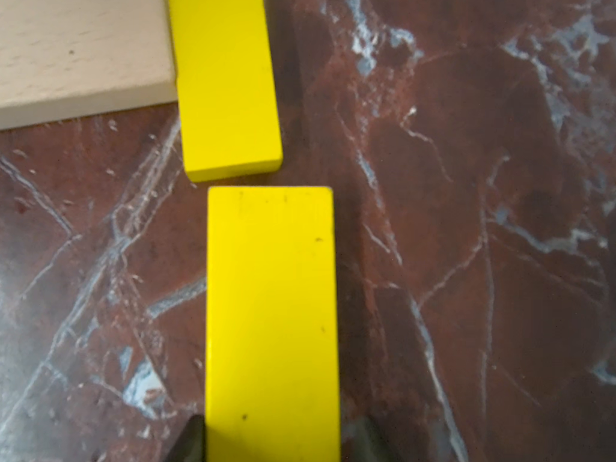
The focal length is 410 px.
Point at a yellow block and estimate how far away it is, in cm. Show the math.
Position in the image: (270, 350)
Edge pixels: (206, 334), (336, 331)
Apparent size = sqrt((336 - 206)^2 + (334 - 331)^2) = 130 px
Physical size: about 2.9 cm
Depth = focal length * physical size / apparent size = 410 * 2.9 / 130 = 9.1 cm
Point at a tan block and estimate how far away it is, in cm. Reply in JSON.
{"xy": [54, 50], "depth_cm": 9.8}
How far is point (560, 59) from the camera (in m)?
0.124
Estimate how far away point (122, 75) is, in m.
0.099
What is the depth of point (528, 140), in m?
0.119
